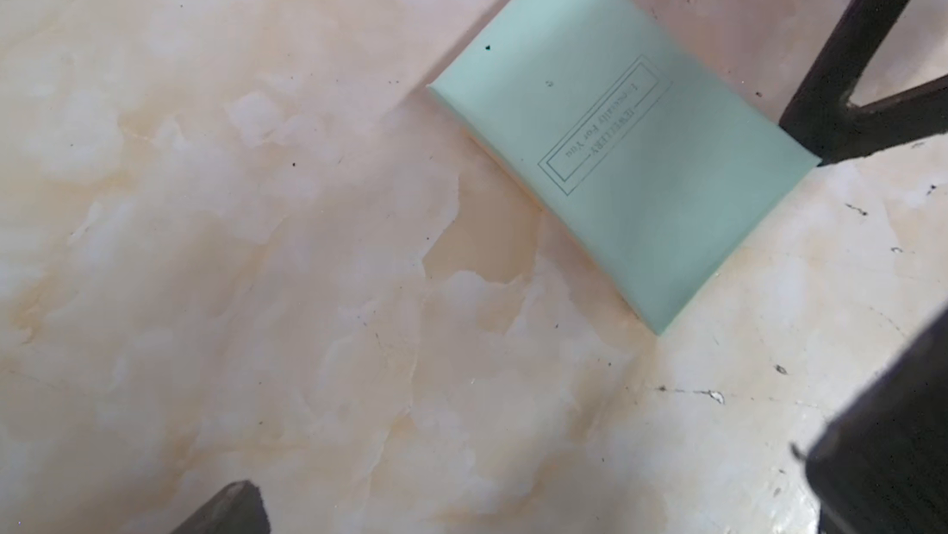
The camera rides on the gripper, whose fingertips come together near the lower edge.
How far does the arm still need to advance before the fingertips are even with the lift-off lid box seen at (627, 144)? Reply in plain English. -> Ignoring sideways offset, the lift-off lid box is ahead of the fingertips along the gripper's pointing direction by 5.8cm.
In the end effector frame, what up/down move lines me up with the lift-off lid box? Reply in plain English. -> Seen from the wrist camera, the lift-off lid box sits off the gripper axis vertically, at 3.7cm up.
With respect to the gripper, is the lift-off lid box located on the left or on the right? Reply in plain English. -> Measured against the claw, the lift-off lid box lies right.
